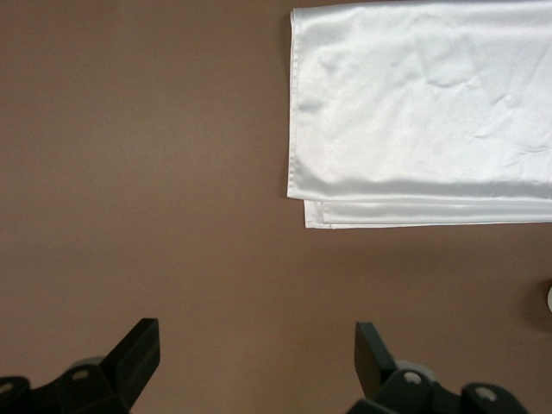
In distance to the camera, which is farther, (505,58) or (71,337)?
(71,337)

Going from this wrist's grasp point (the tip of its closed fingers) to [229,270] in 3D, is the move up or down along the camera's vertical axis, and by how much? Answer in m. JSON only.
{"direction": "down", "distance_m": 0.044}

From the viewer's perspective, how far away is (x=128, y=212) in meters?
0.588

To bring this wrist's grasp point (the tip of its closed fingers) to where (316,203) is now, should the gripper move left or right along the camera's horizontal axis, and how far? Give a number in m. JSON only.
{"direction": "right", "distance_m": 0.074}

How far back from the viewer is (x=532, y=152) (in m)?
0.550

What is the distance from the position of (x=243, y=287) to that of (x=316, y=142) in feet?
0.927

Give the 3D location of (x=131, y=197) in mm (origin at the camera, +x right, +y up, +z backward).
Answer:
(-258, 24, -585)

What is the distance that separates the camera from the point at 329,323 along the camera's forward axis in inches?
23.55

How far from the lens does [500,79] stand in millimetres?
540

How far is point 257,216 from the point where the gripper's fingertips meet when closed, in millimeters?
421

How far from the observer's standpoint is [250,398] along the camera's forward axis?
24.37 inches

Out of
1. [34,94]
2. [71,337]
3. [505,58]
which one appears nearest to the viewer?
[505,58]

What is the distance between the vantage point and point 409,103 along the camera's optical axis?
54.9 centimetres

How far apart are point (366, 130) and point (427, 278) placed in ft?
0.912

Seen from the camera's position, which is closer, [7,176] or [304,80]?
[304,80]

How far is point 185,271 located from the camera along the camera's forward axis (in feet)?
1.955

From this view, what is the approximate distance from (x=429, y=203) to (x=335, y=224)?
16.1 cm

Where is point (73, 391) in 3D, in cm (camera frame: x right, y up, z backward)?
(-6.0, -5.3, -9.7)

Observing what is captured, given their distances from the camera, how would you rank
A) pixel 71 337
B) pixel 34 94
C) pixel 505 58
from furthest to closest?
pixel 71 337 > pixel 34 94 > pixel 505 58

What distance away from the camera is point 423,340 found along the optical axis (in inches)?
23.49

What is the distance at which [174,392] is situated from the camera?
2.040 ft

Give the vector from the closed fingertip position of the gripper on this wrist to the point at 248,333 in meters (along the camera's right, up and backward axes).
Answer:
(-0.044, -0.160, -0.440)

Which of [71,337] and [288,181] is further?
[71,337]

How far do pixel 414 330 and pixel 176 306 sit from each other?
0.430 m

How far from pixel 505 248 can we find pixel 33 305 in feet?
2.800

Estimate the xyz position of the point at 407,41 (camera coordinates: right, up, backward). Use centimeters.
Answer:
(20.8, 27.3, -53.7)

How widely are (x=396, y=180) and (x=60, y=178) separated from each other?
582mm
